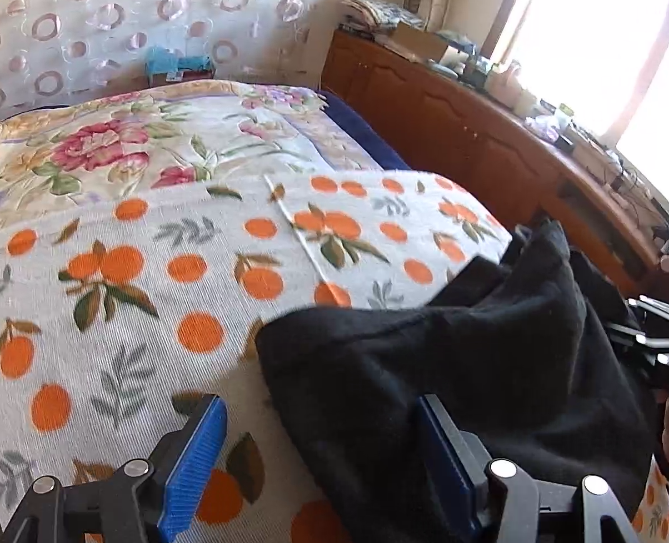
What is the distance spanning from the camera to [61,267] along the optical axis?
0.453ft

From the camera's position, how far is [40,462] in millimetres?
78

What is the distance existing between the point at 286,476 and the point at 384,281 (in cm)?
12.2

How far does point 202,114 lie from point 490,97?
1.221 metres

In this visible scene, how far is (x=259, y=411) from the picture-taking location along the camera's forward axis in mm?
126

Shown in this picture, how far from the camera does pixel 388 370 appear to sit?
128mm

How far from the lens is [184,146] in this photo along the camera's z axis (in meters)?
0.712

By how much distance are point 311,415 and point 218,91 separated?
1.142 metres

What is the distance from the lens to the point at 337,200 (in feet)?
0.794

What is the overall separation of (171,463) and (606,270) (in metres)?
1.257

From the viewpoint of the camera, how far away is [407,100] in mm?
1455

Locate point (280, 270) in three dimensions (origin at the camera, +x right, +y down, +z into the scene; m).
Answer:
(-0.028, -0.001, 0.181)

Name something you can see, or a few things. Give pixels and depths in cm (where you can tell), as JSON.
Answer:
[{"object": "very bright window", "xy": [622, 55]}, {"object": "long wooden cabinet", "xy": [444, 110], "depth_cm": 130.9}, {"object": "black garment", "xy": [466, 355], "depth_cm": 14.0}, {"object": "orange-print cloth", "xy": [116, 299], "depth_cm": 13.8}]

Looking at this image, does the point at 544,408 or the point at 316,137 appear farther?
the point at 316,137

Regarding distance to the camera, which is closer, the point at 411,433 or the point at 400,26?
the point at 411,433

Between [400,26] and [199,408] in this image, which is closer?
[199,408]

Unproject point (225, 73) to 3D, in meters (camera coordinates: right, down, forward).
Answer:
(-0.550, -1.067, 1.542)

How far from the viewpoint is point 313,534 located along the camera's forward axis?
9.7 centimetres
